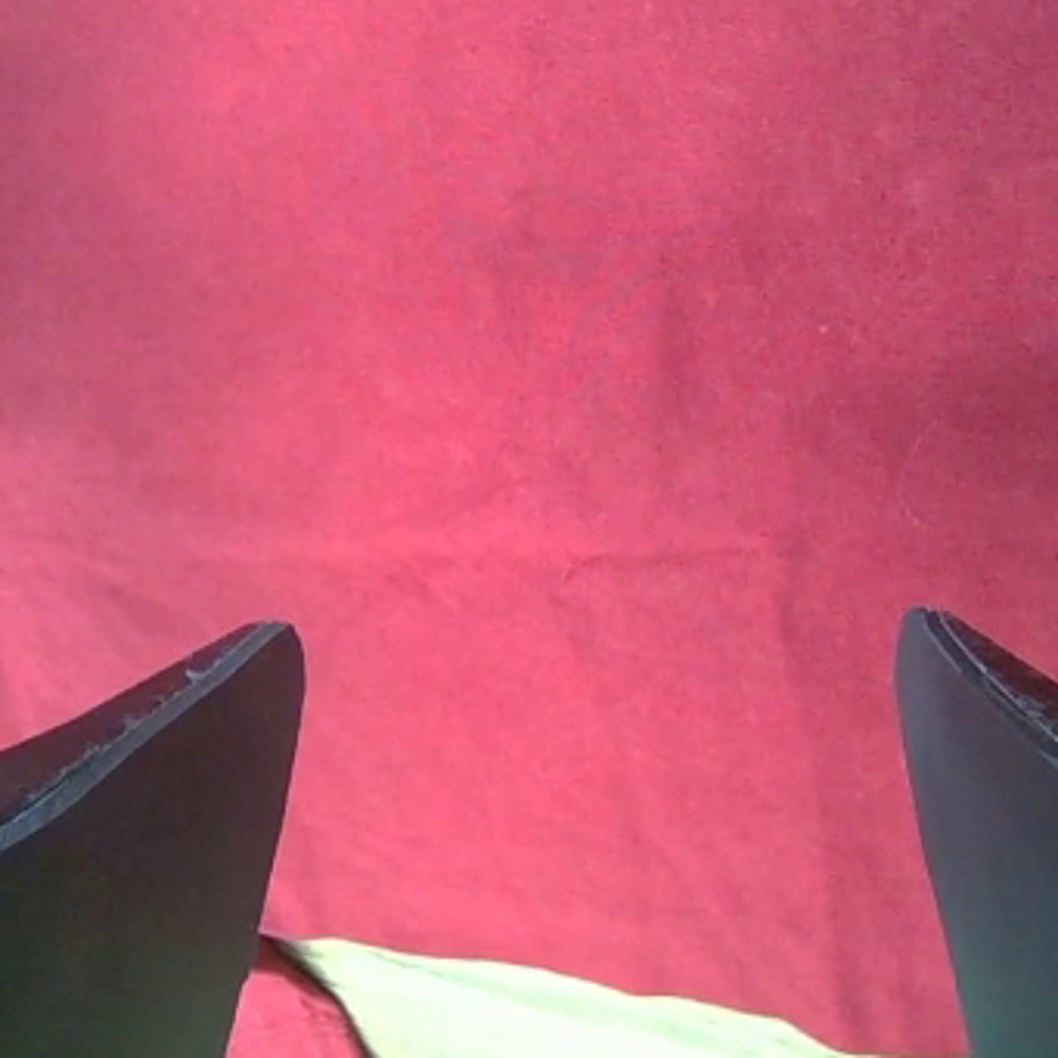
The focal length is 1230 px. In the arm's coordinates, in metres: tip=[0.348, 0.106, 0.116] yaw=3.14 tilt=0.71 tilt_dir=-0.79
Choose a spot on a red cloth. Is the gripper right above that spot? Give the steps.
Red cloth: at (581, 224)
Spot straight below the gripper: (859, 429)
Error right in the picture ≈ -0.055 m
Error up in the picture ≈ 0.032 m
Picture right, in the arm's axes = (cos(yaw), sin(yaw)) = (cos(3.14), sin(3.14)) = (-1.000, 0.002)
Picture up, in the arm's axes = (-sin(yaw), cos(yaw)) = (-0.002, -1.000)
Move = error right × picture right + error up × picture up = -0.055 × (-1.000, 0.002) + 0.032 × (-0.002, -1.000) = (0.055, -0.032) m
New position = tip + move = (0.348, 0.106) + (0.055, -0.032) = (0.403, 0.074) m
Length of the move = √(0.055² + (-0.032)²) = 0.064 m
Lined up (within 0.02 m)? 0.064 ≥ 0.02, so no
